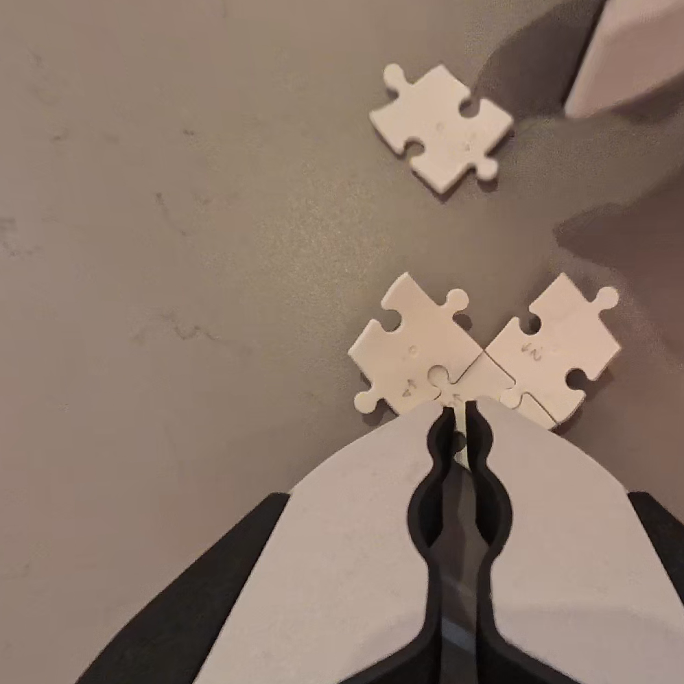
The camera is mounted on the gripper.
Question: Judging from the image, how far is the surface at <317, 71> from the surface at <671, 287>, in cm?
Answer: about 11.3 centimeters

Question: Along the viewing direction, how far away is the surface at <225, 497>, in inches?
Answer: about 5.9 inches

